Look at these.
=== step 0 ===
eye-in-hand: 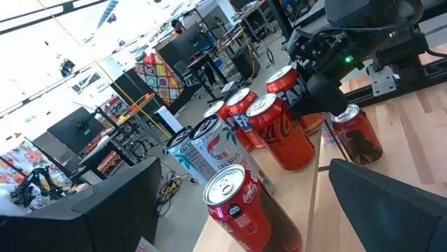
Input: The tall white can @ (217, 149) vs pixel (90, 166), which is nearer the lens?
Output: tall white can @ (217, 149)
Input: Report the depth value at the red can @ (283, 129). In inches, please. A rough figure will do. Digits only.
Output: 13
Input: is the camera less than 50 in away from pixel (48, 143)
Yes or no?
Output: no
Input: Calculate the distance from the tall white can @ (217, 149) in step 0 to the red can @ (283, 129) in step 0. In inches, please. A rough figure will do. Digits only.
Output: 4
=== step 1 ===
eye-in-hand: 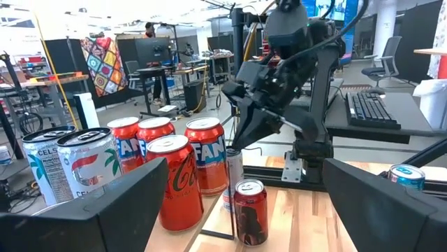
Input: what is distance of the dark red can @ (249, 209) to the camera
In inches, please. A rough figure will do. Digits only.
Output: 17
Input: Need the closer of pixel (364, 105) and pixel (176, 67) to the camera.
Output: pixel (364, 105)
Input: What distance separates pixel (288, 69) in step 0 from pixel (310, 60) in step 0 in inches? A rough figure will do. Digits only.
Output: 2
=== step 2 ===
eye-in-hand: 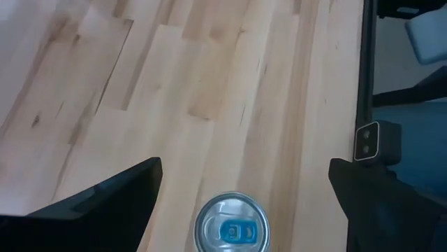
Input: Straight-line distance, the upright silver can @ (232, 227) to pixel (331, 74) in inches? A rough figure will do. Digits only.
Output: 11
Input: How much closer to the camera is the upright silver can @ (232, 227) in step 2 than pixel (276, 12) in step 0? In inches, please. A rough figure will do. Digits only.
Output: 34
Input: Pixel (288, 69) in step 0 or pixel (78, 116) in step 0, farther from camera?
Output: pixel (78, 116) in step 0
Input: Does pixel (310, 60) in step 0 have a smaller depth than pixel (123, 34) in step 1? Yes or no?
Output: yes
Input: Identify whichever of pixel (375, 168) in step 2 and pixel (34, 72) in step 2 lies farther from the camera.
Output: pixel (34, 72) in step 2
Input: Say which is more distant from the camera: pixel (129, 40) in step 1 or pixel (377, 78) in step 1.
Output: pixel (129, 40) in step 1
